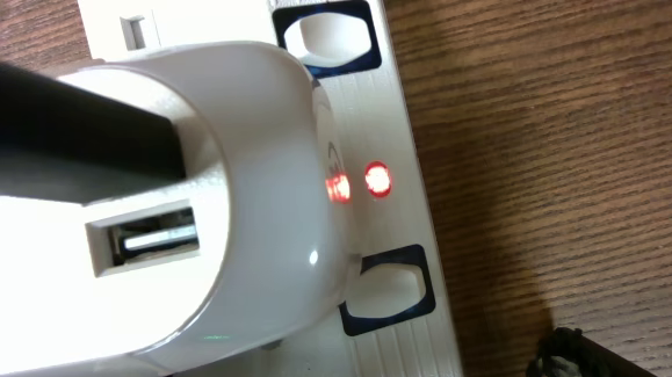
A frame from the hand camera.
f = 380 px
(1) how much do i slide the jaws over and up or down so they're lined up on the red light at pixel [378, 179]
Report lengths in cm.
Solution: Relative to where the gripper currently aims, the red light at pixel [378, 179] lies 0.3 cm right and 4.3 cm up.
(2) To aim at the socket at pixel [395, 129], where should the TCP go, across and up or down? Report lengths in cm.
Solution: The in-plane displacement between the gripper axis and the socket at pixel [395, 129] amounts to 0.6 cm right and 5.3 cm up.
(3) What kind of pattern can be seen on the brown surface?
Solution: streaky wood grain
(4) How far does the TCP still need to travel forward to reach the level of the socket at pixel [395, 129]? Report lengths in cm.
Solution: Along the gripper's pointing direction, the socket at pixel [395, 129] lies ahead of the fingertips by 0.9 cm.
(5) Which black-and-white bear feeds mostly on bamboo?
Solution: The giant panda feeds mostly on bamboo.
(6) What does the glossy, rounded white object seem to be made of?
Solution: It seems to be made of smooth, hard plastic.
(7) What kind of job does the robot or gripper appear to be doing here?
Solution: handling a plug at a power strip
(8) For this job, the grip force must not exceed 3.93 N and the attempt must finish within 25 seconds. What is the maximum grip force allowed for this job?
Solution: The maximum grip force allowed is 3.93 N.
